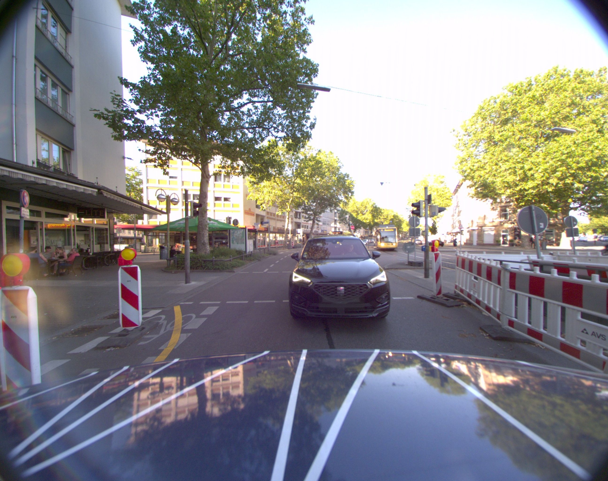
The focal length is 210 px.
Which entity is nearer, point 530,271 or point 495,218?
point 530,271

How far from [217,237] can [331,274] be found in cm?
3037

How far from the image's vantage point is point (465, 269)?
475 cm

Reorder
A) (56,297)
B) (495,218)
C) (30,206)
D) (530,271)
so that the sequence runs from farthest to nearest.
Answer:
1. (495,218)
2. (30,206)
3. (56,297)
4. (530,271)

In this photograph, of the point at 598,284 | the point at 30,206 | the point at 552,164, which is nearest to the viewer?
the point at 598,284

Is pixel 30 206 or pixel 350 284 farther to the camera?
pixel 30 206

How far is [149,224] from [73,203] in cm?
2020

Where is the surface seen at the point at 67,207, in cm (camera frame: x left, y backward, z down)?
(1247, -1120, -183)

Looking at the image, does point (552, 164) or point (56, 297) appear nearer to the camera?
point (56, 297)

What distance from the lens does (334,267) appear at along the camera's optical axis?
4.36 m

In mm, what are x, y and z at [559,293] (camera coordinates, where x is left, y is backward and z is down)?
(-2893, -2433, 581)

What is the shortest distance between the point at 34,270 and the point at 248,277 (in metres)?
7.74

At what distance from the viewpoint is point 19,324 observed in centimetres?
186

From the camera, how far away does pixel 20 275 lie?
5.13 metres

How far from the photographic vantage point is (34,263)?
26.0 feet

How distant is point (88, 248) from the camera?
49.4ft

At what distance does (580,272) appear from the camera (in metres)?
4.56

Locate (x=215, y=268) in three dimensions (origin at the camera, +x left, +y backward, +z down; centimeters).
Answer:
(429, -1023, 124)

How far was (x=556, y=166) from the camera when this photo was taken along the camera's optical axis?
2204cm

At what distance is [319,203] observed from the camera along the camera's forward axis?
46.0 metres

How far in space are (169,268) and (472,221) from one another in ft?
171

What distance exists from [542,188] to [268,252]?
110 feet

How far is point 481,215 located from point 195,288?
51.2m
